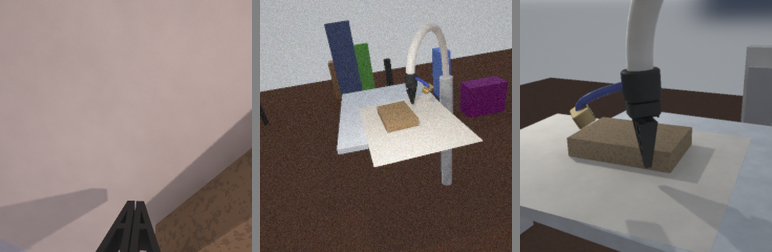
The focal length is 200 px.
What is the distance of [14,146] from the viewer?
15.4 cm

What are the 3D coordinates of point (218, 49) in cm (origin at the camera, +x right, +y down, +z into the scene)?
(4.9, -4.0, 10.3)

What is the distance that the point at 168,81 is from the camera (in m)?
0.115

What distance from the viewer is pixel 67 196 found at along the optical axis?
0.168 meters

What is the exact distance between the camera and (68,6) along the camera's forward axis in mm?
109

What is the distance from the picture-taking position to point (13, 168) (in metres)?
0.163

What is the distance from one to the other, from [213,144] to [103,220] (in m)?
0.113

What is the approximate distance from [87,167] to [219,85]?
10.5 centimetres

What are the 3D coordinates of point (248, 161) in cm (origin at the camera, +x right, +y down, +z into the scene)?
(7.7, 2.2, 11.7)

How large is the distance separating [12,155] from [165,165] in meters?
0.110

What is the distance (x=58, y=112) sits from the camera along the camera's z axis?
0.446ft

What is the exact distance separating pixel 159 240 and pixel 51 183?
94 mm

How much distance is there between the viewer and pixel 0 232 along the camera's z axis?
20.2 cm

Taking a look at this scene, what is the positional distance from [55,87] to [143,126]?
5.7 cm

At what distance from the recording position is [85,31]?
0.368ft

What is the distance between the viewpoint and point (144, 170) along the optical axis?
14.4cm

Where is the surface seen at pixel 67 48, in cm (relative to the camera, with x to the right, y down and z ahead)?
(-3.1, -4.2, 11.8)
